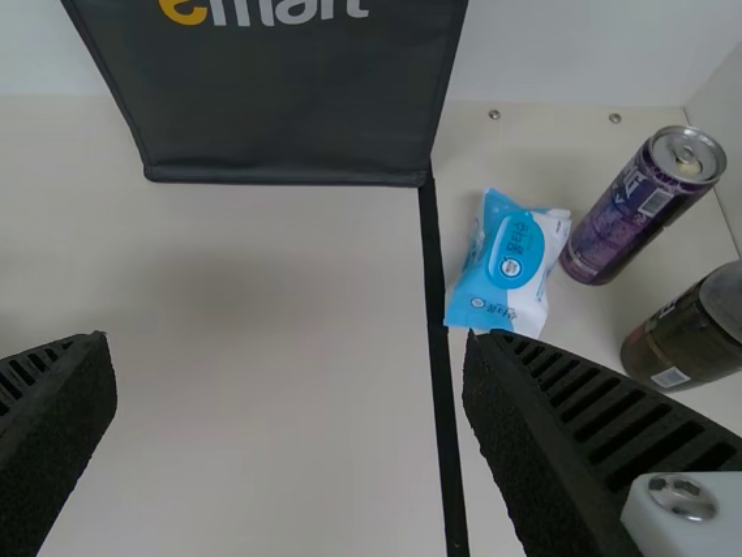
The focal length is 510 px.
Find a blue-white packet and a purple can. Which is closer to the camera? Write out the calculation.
Blue-white packet: at (517, 241), depth ~ 45.1 cm
Purple can: at (680, 163), depth ~ 37.0 cm
Depths: 37.0 < 45.1
Closer: purple can
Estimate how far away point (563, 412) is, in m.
0.084
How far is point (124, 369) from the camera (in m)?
0.454
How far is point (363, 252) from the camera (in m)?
0.510
